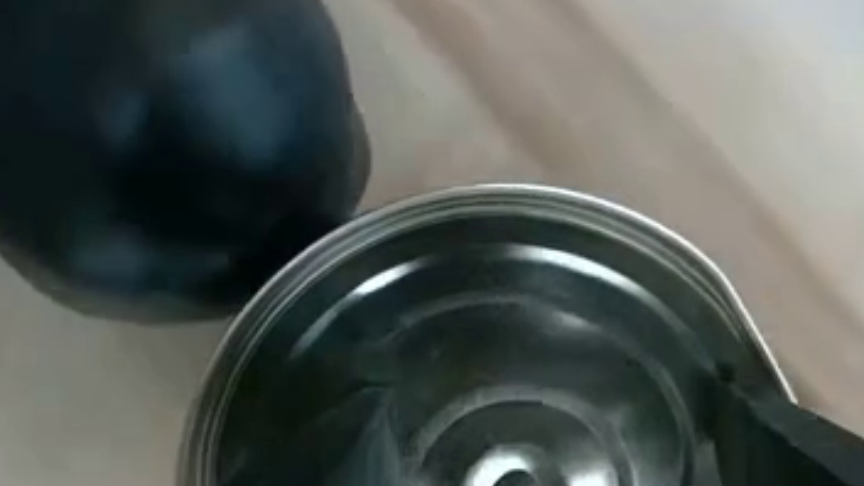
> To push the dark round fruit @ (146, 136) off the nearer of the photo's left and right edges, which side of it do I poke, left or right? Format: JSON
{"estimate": "right"}
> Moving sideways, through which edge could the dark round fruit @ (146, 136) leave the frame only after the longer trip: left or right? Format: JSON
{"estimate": "right"}
